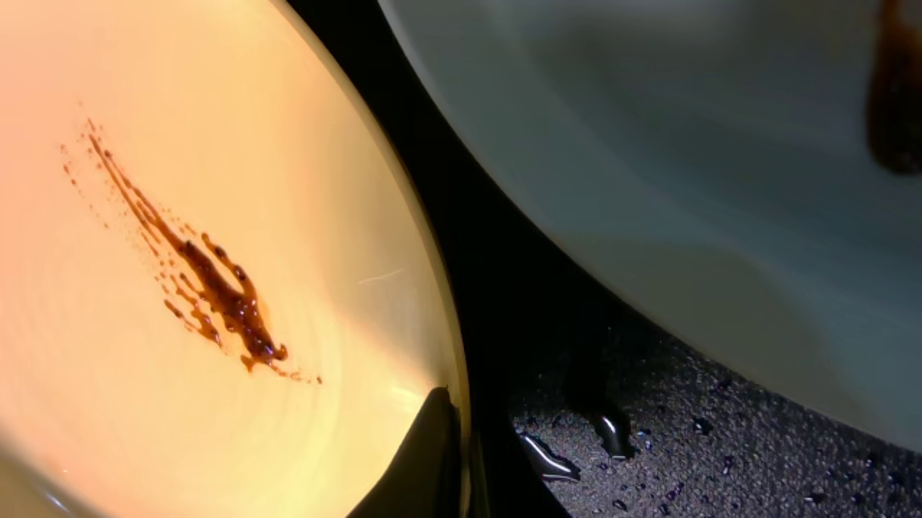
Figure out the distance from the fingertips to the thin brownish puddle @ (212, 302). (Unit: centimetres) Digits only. 6.1
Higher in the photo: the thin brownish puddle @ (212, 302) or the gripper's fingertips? the thin brownish puddle @ (212, 302)
